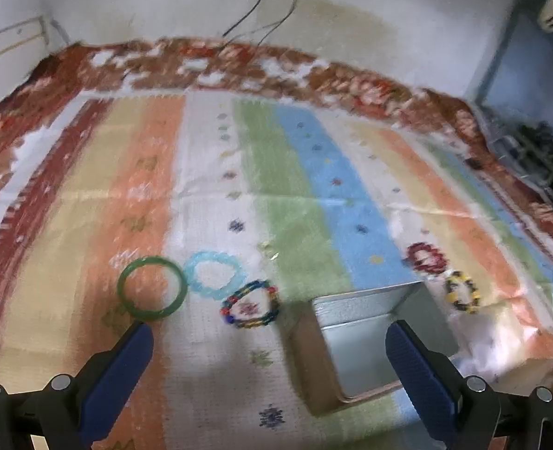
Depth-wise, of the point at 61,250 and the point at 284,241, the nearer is the point at 61,250.
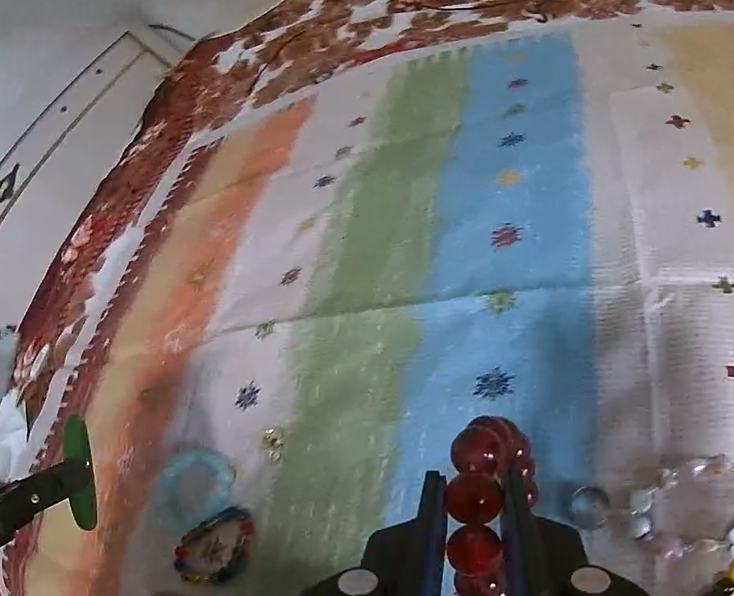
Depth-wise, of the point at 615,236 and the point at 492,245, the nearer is the point at 615,236.
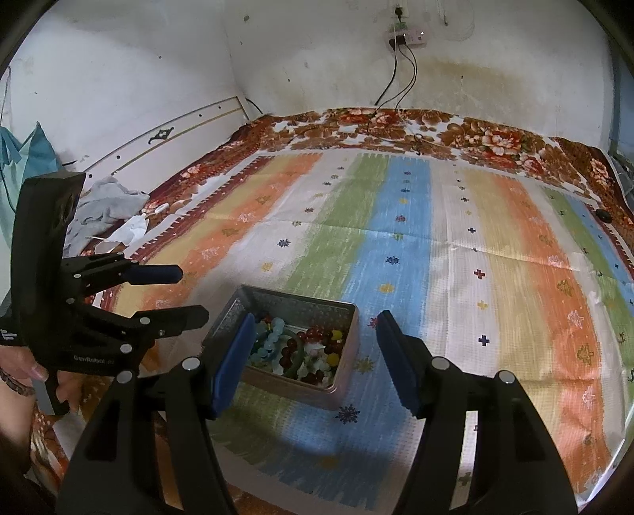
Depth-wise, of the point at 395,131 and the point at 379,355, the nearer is the point at 379,355.
